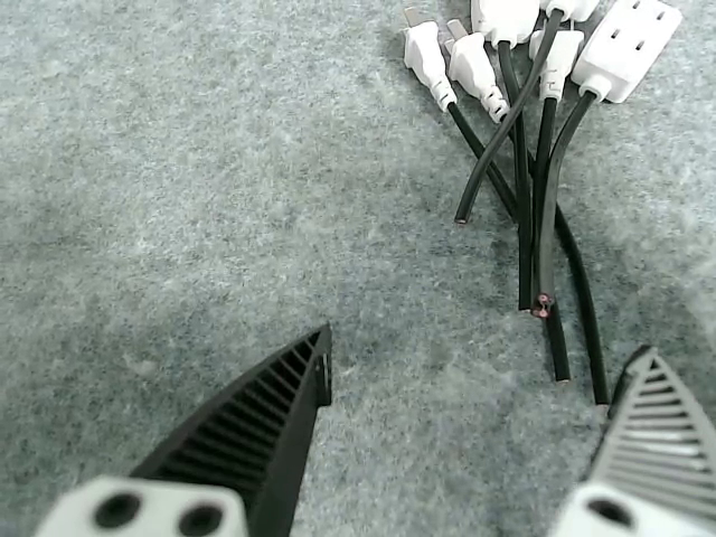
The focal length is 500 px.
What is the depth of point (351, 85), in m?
0.238
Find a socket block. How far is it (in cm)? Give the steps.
Location: (627, 46)
Endpoints: (597, 29), (651, 66)
Size in pixels = √((651 − 597)² + (66 − 29)²) = 65 px
Physical size ≈ 2.8 cm
Depth = focal length × physical size / size in pixels = 500 × 2.8 / 65 = 21.5 cm
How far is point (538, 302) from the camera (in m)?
0.152
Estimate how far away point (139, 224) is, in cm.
21.2
